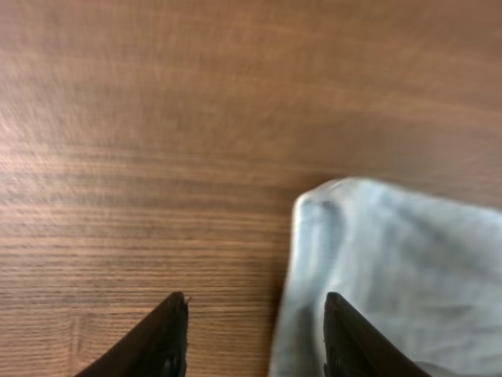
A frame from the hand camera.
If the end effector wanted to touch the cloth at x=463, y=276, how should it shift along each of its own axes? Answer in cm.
10.7 cm to the right; 4.6 cm down; 6.7 cm forward
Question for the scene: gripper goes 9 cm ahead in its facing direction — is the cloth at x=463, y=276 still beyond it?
nope
